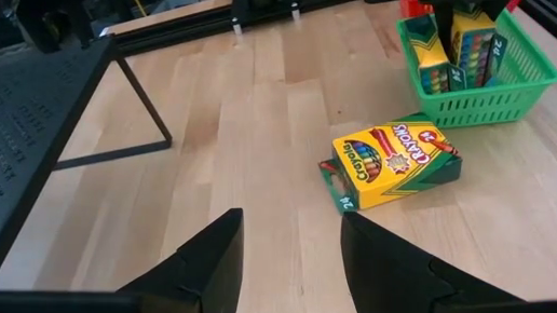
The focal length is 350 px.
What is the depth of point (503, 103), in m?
0.34
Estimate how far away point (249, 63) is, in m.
0.56
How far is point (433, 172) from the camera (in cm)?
31.4
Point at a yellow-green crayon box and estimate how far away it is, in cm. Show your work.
Pixel: (396, 159)
Edges: (326, 182), (448, 141)
Apparent size = √((448 − 326)² + (182 − 141)²) = 129 px
True size ≈ 12.0 cm
Depth = focal length × true size ÷ apparent size = 350 × 12.0 ÷ 129 = 32.6 cm
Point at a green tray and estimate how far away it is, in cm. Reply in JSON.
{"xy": [499, 104], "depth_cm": 34.2}
